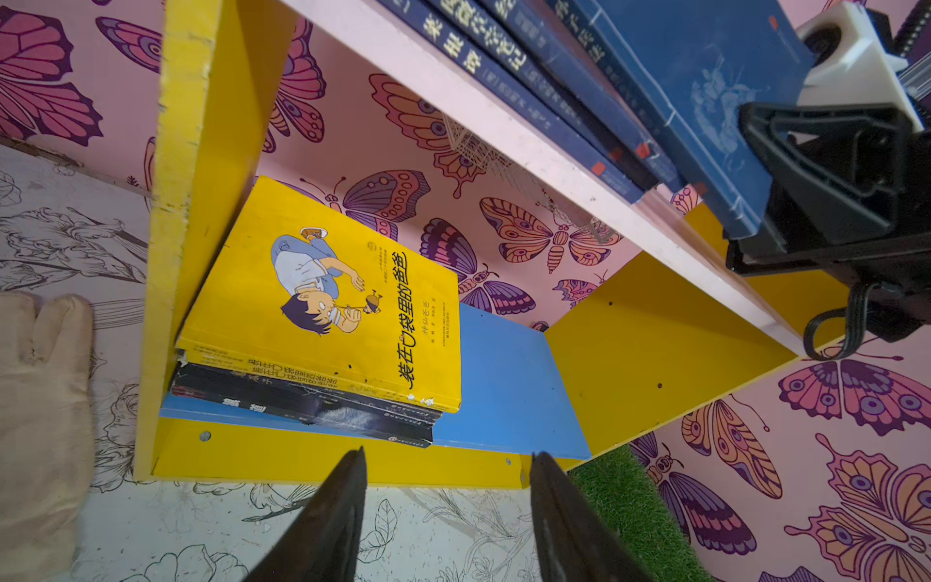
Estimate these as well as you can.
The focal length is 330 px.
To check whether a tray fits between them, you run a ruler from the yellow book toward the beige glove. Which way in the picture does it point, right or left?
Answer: Left
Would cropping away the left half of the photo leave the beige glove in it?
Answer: No
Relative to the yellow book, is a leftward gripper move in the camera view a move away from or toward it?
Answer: Toward
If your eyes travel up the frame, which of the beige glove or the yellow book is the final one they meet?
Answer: The yellow book
